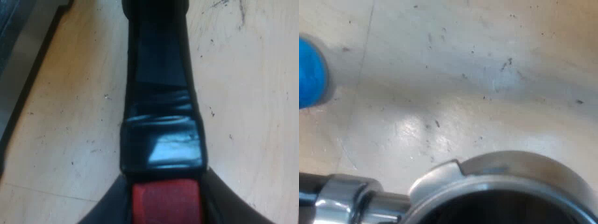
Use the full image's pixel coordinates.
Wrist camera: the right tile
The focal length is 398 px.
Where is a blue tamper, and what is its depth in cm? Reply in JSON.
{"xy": [301, 72], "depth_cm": 25.6}
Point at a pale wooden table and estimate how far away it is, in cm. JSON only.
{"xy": [545, 78], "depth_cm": 25.9}
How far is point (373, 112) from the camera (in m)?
0.279
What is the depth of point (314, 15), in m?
0.265
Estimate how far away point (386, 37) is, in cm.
26.4
